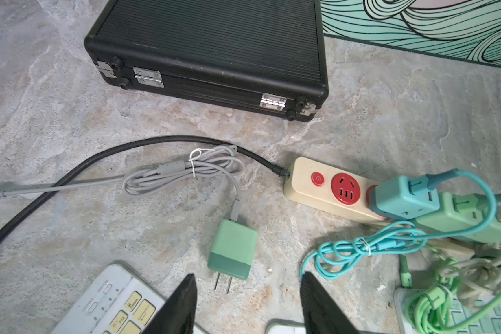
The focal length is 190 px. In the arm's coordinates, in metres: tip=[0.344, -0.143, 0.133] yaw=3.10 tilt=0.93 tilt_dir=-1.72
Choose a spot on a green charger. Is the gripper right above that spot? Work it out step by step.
Green charger: at (233, 252)
Where the gripper would land: (234, 274)
Gap right in the picture ≈ -0.001 m
Gap up in the picture ≈ 0.018 m
Picture right, in the arm's axes = (cos(yaw), sin(yaw)) = (cos(3.10), sin(3.10)) = (-0.999, 0.042)
Picture up, in the arm's axes = (-sin(yaw), cos(yaw)) = (-0.042, -0.999)
Move = gap right × picture right + gap up × picture up = -0.001 × (-0.999, 0.042) + 0.018 × (-0.042, -0.999) = (0.000, -0.018) m
Target = tip + move = (0.344, -0.143) + (0.000, -0.018) = (0.344, -0.161) m
Length of the move = √(0.000² + (-0.018)²) = 0.018 m
Lined up (within 0.02 m)? 0.018 < 0.02, so yes
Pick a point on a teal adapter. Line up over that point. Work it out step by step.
Teal adapter: at (401, 198)
Where the gripper would land: (234, 274)
Gap right in the picture ≈ 0.157 m
Gap up in the picture ≈ 0.061 m
Picture right, in the arm's axes = (cos(yaw), sin(yaw)) = (cos(3.10), sin(3.10)) = (-0.999, 0.042)
Picture up, in the arm's axes = (-sin(yaw), cos(yaw)) = (-0.042, -0.999)
Move = gap right × picture right + gap up × picture up = 0.157 × (-0.999, 0.042) + 0.061 × (-0.042, -0.999) = (-0.159, -0.054) m
Target = tip + move = (0.344, -0.143) + (-0.159, -0.054) = (0.185, -0.197) m
Length of the move = √((-0.159)² + (-0.054)²) = 0.168 m
Already lined up (within 0.02 m)? 0.168 ≥ 0.02, so no
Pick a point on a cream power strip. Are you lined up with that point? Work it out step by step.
Cream power strip: at (302, 186)
Where the gripper would land: (234, 274)
Gap right in the picture ≈ 0.078 m
Gap up in the picture ≈ 0.085 m
Picture right, in the arm's axes = (cos(yaw), sin(yaw)) = (cos(3.10), sin(3.10)) = (-0.999, 0.042)
Picture up, in the arm's axes = (-sin(yaw), cos(yaw)) = (-0.042, -0.999)
Move = gap right × picture right + gap up × picture up = 0.078 × (-0.999, 0.042) + 0.085 × (-0.042, -0.999) = (-0.081, -0.082) m
Target = tip + move = (0.344, -0.143) + (-0.081, -0.082) = (0.263, -0.225) m
Length of the move = √((-0.081)² + (-0.082)²) = 0.115 m
Lined up (within 0.02 m)? 0.115 ≥ 0.02, so no
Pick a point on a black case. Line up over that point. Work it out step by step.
Black case: at (212, 44)
Where the gripper would land: (234, 274)
Gap right in the picture ≈ -0.038 m
Gap up in the picture ≈ 0.247 m
Picture right, in the arm's axes = (cos(yaw), sin(yaw)) = (cos(3.10), sin(3.10)) = (-0.999, 0.042)
Picture up, in the arm's axes = (-sin(yaw), cos(yaw)) = (-0.042, -0.999)
Move = gap right × picture right + gap up × picture up = -0.038 × (-0.999, 0.042) + 0.247 × (-0.042, -0.999) = (0.028, -0.248) m
Target = tip + move = (0.344, -0.143) + (0.028, -0.248) = (0.372, -0.391) m
Length of the move = √(0.028² + (-0.248)²) = 0.250 m
Already lined up (within 0.02 m)? 0.250 ≥ 0.02, so no
